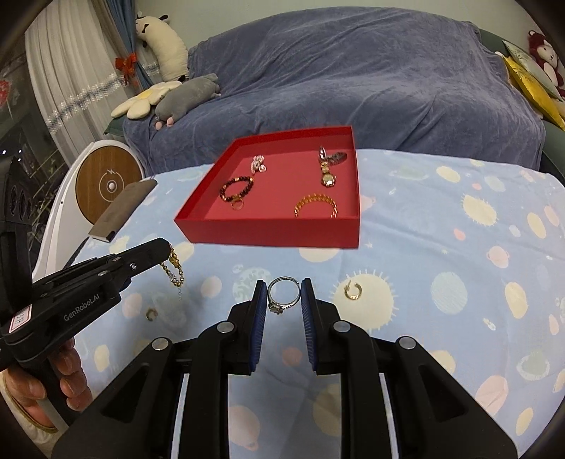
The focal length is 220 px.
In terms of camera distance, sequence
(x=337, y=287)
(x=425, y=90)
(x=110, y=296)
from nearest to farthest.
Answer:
(x=110, y=296), (x=337, y=287), (x=425, y=90)

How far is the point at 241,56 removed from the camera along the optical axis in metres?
1.059

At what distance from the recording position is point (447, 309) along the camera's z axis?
157 millimetres

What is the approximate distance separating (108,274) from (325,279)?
0.637ft

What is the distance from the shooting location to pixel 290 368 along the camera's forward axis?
0.165 metres

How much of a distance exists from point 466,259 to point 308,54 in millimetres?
1164

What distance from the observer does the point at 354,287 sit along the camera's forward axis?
0.206 m

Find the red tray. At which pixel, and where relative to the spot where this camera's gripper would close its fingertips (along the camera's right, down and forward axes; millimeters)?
(268, 231), offset (-17, -34, 116)

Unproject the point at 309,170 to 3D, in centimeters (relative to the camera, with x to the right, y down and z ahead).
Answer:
(4.6, -10.1, 36.3)

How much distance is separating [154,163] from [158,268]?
1.030m

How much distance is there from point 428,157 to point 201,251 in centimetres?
41.8

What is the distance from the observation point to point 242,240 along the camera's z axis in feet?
0.886

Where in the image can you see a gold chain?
[173, 270]

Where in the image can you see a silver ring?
(283,295)

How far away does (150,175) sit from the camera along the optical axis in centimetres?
108.5

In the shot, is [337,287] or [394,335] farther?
[337,287]

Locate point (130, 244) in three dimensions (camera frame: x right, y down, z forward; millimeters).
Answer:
(-302, 29, 353)

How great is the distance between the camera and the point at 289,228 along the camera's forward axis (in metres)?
0.234

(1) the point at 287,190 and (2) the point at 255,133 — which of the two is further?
(2) the point at 255,133

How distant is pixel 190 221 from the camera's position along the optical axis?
266 mm
